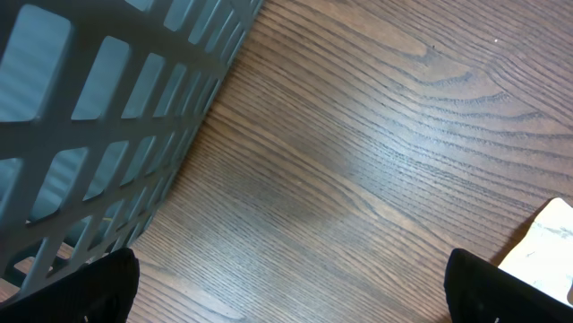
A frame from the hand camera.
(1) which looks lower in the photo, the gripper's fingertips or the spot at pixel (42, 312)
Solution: The spot at pixel (42, 312)
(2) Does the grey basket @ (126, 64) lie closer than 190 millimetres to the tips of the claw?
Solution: Yes
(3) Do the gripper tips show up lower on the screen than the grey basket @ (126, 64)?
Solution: Yes
